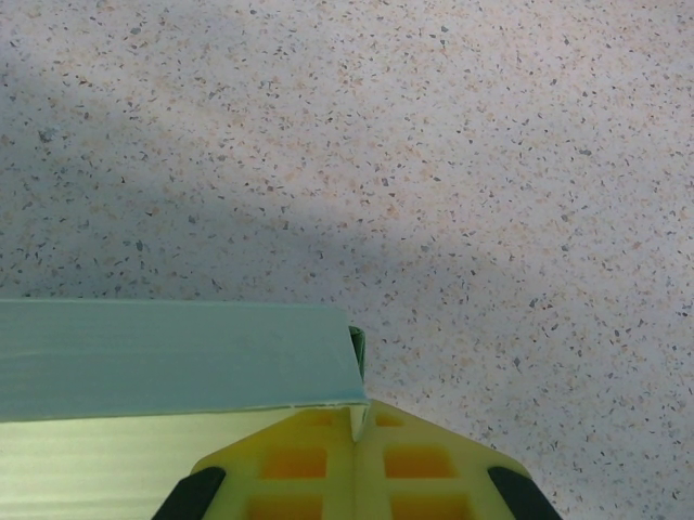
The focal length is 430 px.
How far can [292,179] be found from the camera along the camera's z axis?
0.21m

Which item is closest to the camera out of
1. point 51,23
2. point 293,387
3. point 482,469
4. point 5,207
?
point 482,469

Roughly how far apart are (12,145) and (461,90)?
0.761 feet

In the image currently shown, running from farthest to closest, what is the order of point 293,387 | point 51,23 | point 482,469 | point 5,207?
point 51,23
point 5,207
point 293,387
point 482,469

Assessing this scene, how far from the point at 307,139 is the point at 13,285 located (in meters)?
0.15

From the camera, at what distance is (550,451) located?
0.20 m

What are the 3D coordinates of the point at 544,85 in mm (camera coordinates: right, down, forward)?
(116, -106, 249)

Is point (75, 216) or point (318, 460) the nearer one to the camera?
point (318, 460)

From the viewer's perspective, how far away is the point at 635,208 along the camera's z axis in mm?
238

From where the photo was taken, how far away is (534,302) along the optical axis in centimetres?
21.7

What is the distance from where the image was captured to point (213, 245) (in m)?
0.20

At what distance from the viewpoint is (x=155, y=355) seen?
8.7cm

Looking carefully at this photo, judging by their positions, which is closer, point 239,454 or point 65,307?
point 239,454

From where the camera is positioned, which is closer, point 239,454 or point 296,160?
point 239,454

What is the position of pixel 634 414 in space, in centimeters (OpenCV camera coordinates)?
(14.4, 7.5, 21.1)

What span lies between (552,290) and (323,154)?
0.455 ft

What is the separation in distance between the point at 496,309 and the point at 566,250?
0.05 meters

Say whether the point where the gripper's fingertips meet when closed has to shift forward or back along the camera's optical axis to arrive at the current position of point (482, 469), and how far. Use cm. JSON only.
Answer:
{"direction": "back", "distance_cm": 3.0}

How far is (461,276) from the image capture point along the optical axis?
0.21 m

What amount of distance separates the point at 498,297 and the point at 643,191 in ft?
0.37

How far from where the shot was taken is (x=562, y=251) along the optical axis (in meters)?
0.23

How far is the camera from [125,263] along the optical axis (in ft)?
0.64

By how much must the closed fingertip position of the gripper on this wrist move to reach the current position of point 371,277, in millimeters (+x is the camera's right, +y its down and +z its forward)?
(10, -28, 116)

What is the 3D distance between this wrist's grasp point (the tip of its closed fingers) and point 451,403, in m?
0.12

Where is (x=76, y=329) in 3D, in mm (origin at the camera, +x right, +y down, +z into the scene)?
(-58, 14, 90)

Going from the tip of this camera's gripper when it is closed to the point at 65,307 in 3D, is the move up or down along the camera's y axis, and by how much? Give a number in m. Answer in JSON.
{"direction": "up", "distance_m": 0.025}

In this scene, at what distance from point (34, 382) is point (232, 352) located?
0.122 ft
